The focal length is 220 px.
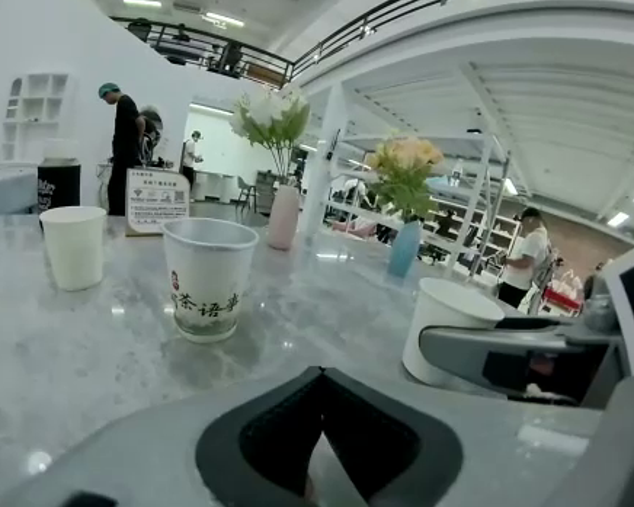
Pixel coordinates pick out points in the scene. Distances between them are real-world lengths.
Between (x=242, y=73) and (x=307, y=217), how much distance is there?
3610mm

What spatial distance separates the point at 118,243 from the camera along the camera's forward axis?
283mm

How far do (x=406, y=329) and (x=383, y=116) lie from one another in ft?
14.23

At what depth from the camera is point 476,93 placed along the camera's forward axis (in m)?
1.81

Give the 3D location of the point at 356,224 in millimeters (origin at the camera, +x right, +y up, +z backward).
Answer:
(757, 556, -4110)

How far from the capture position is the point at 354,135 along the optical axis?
248.5 cm

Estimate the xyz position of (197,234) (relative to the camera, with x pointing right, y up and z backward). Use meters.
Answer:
(-0.105, 0.017, -0.179)

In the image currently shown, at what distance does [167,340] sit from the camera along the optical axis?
0.488 feet

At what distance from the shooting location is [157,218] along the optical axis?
34.9 centimetres

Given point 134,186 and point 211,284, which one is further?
point 134,186

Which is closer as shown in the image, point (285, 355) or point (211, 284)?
point (211, 284)

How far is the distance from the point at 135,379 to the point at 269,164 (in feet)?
18.12

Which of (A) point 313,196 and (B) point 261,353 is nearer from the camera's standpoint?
(B) point 261,353

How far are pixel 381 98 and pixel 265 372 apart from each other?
4124mm

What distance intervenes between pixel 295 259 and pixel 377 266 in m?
0.20

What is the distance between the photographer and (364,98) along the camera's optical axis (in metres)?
3.20

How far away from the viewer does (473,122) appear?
9.037 ft

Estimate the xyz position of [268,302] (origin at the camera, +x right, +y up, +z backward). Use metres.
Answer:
(-0.056, -0.056, -0.244)

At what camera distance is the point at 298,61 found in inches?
155.19

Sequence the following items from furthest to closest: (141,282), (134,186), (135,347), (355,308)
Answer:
(134,186), (355,308), (141,282), (135,347)

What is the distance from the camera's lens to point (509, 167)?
1.52 meters

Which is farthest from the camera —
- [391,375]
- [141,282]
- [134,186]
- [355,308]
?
[134,186]

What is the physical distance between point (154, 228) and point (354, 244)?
50.7cm
